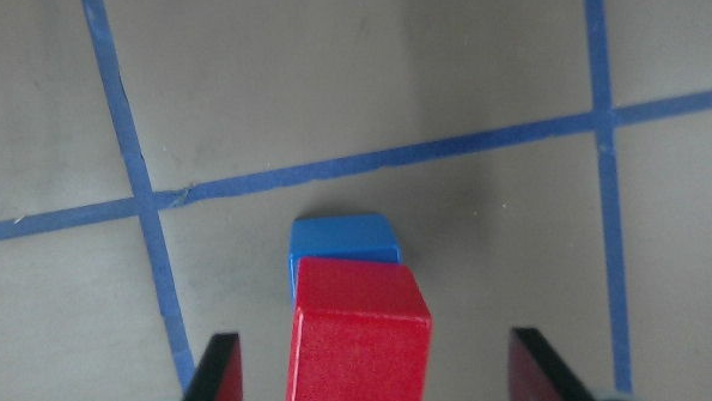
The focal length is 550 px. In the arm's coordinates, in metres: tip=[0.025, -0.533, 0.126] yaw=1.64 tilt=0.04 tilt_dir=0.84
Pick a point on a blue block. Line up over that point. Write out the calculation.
Blue block: at (357, 237)
Spot straight below the gripper: (361, 295)
Error right in the picture ≈ 0.001 m
Error up in the picture ≈ 0.007 m
Picture right, in the arm's axes = (cos(yaw), sin(yaw)) = (cos(1.64), sin(1.64)) = (-0.069, 0.998)
Picture up, in the arm's axes = (-sin(yaw), cos(yaw)) = (-0.998, -0.069)
Move = error right × picture right + error up × picture up = 0.001 × (-0.069, 0.998) + 0.007 × (-0.998, -0.069) = (-0.007, 0.001) m
Goal = tip + move = (0.025, -0.533) + (-0.007, 0.001) = (0.018, -0.532) m
Distance to move = √((-0.007)² + 0.001²) = 0.007 m
Already lined up (within 0.02 m)? 0.007 < 0.02, so yes
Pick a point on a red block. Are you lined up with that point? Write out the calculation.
Red block: at (361, 324)
Spot straight below the gripper: (361, 295)
Error right in the picture ≈ 0.000 m
Error up in the picture ≈ -0.007 m
Picture right, in the arm's axes = (cos(yaw), sin(yaw)) = (cos(1.64), sin(1.64)) = (-0.069, 0.998)
Picture up, in the arm's axes = (-sin(yaw), cos(yaw)) = (-0.998, -0.069)
Move = error right × picture right + error up × picture up = 0.000 × (-0.069, 0.998) + (-0.007) × (-0.998, -0.069) = (0.007, 0.000) m
Goal = tip + move = (0.025, -0.533) + (0.007, 0.000) = (0.032, -0.533) m
Distance to move = √(0.007² + 0.000²) = 0.007 m
Lined up (within 0.02 m)? 0.007 < 0.02, so yes
